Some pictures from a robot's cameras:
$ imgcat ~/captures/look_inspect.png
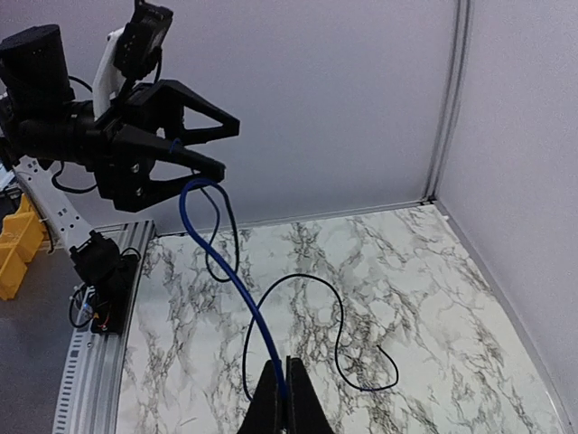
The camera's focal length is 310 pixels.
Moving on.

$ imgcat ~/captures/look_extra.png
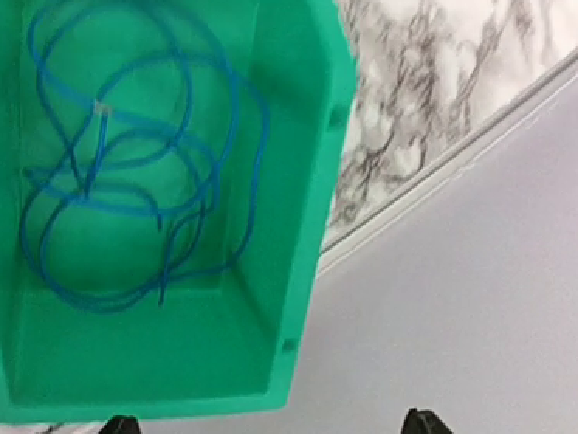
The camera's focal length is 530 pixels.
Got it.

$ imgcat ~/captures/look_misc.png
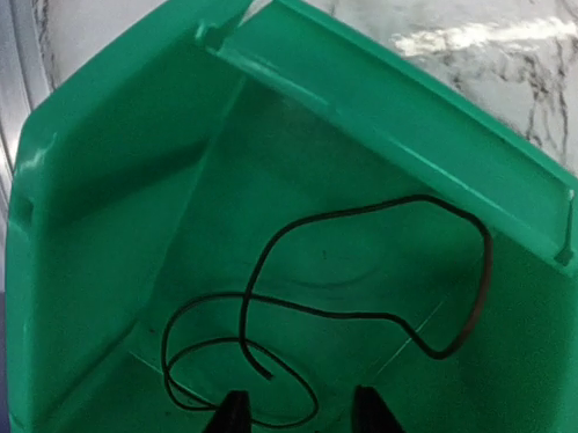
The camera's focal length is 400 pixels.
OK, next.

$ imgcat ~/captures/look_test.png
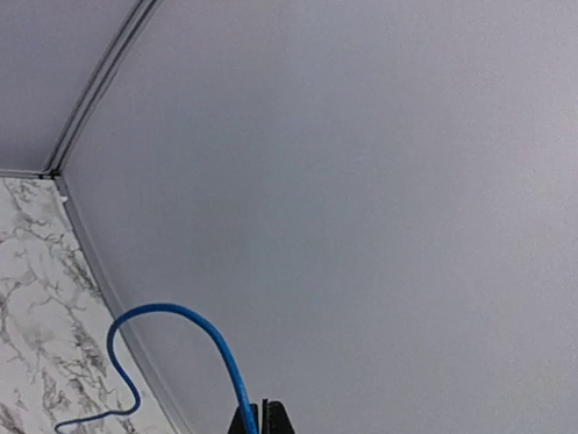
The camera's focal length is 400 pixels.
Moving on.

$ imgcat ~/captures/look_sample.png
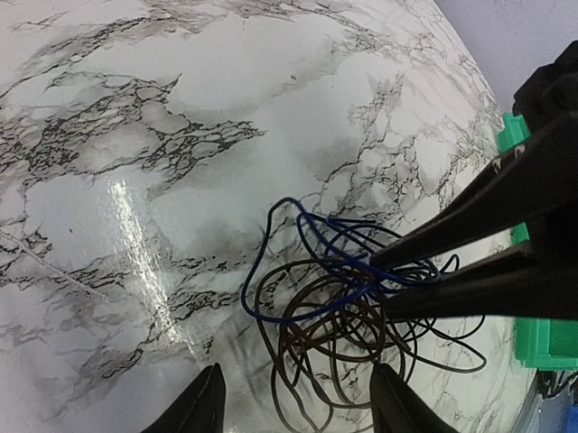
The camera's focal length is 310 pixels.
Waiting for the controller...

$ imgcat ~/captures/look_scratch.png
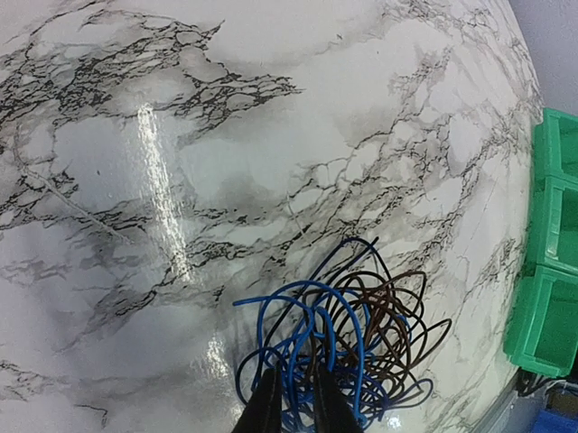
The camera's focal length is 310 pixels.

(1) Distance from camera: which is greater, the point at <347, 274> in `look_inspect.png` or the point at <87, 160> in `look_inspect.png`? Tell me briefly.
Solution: The point at <347, 274> in `look_inspect.png` is more distant.
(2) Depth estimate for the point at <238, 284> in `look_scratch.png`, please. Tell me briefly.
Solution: The point at <238, 284> in `look_scratch.png` sits about 0.140 meters away.
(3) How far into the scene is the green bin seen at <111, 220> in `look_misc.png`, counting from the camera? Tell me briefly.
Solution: The green bin seen at <111, 220> in `look_misc.png` sits about 0.100 meters away.
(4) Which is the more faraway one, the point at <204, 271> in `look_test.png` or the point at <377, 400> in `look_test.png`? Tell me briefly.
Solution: Farther: the point at <204, 271> in `look_test.png`
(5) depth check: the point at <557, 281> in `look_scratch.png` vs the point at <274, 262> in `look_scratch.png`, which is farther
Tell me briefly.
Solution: My answer is the point at <557, 281> in `look_scratch.png`.
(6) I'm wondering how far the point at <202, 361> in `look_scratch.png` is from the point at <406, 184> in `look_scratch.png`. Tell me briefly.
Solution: Looks like 0.163 meters.
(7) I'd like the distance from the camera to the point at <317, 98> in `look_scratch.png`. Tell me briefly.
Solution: I'd estimate 0.161 meters.
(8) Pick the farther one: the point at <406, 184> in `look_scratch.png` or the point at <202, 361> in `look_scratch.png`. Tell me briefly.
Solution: The point at <406, 184> in `look_scratch.png`, by depth.
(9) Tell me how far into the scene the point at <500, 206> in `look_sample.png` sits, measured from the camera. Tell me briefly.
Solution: Maybe 0.069 meters.
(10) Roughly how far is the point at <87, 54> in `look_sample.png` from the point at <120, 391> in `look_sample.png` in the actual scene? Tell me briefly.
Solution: It's about 0.165 meters.
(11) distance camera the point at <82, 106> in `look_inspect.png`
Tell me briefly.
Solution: Roughly 0.217 meters from the viewpoint.
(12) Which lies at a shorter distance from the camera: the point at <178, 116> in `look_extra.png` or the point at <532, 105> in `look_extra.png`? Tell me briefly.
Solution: That's the point at <178, 116> in `look_extra.png`.
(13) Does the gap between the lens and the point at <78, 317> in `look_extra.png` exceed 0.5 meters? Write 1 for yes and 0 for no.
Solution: 0
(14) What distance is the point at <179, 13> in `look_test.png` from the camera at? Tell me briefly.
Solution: Somewhere near 0.589 meters.
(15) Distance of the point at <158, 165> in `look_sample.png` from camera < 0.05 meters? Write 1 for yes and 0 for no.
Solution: 0
